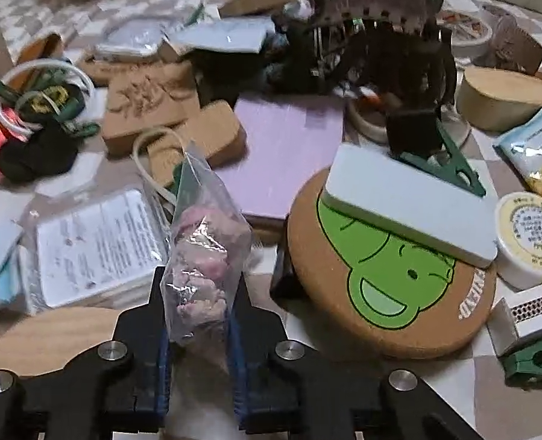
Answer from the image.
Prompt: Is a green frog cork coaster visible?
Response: yes

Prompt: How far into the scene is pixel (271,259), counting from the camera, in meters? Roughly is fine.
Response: 0.17 meters

